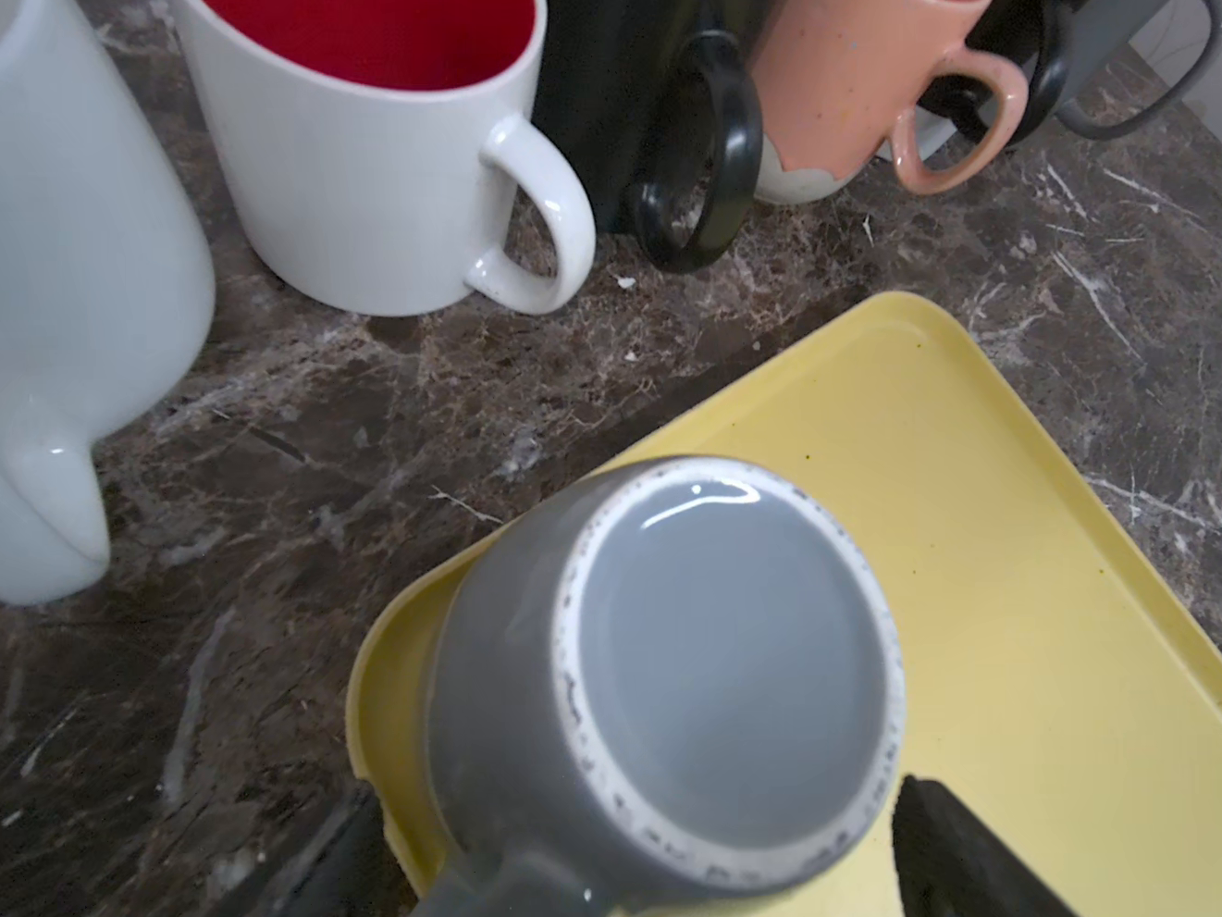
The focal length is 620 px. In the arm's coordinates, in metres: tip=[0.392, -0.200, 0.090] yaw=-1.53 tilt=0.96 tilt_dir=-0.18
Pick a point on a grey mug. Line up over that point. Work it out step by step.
Grey mug: at (722, 675)
Spot straight below the gripper: (636, 821)
Gap right in the picture ≈ 0.005 m
Gap up in the picture ≈ 0.017 m
Picture right, in the arm's axes = (cos(yaw), sin(yaw)) = (cos(-1.53), sin(-1.53)) = (0.041, -0.999)
Picture up, in the arm's axes = (-sin(yaw), cos(yaw)) = (0.999, 0.041)
Move = gap right × picture right + gap up × picture up = 0.005 × (0.041, -0.999) + 0.017 × (0.999, 0.041) = (0.017, -0.004) m
New position = tip + move = (0.392, -0.200) + (0.017, -0.004) = (0.409, -0.204) m
Distance to move = √(0.017² + (-0.004)²) = 0.017 m
Lined up already (within 0.02 m)? 0.017 < 0.02, so yes
